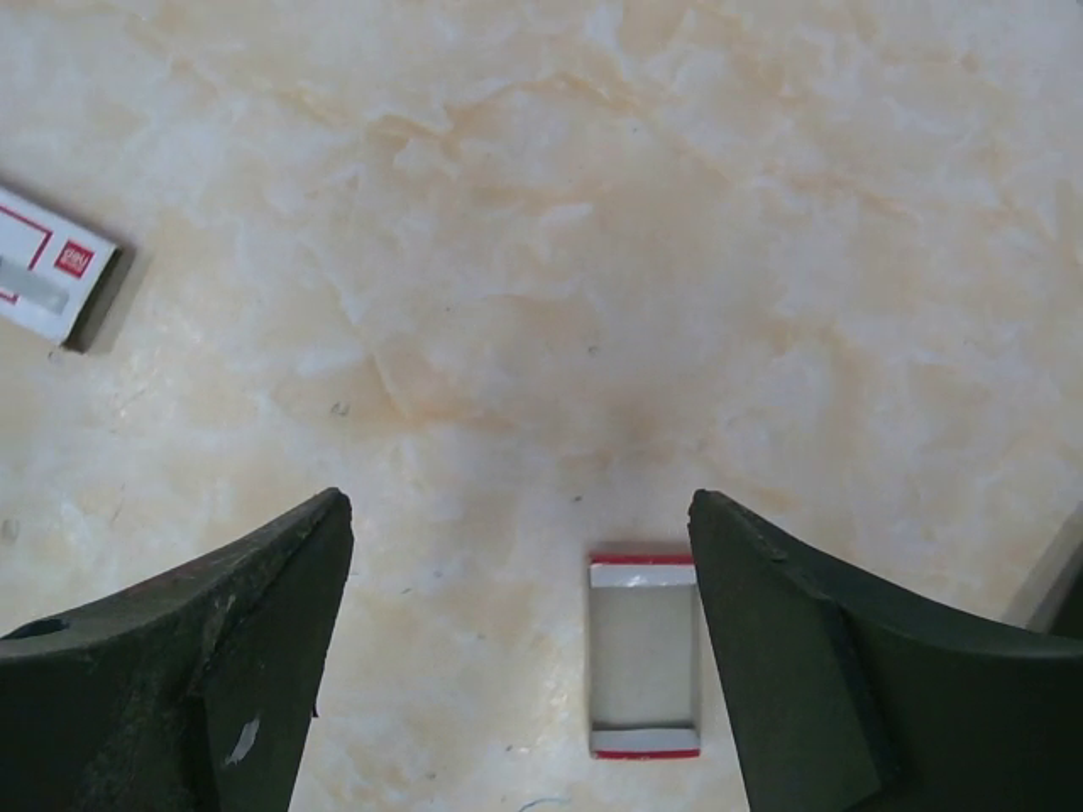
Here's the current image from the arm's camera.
**Question:** What's the small red-and-white box at [645, 599]'s width? Tell me briefly.
**Answer:** Roughly 3.8cm.

**Question:** Say the depth of the small red-and-white box at [645, 599]. Tell me briefly.
**Answer:** About 23.0cm from the camera.

